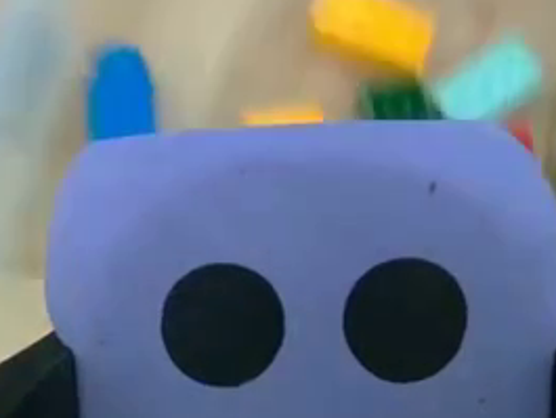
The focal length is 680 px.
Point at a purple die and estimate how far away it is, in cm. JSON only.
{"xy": [311, 293], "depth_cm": 9.0}
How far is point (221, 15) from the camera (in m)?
0.380
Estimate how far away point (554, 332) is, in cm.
9.2
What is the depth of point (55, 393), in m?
0.085
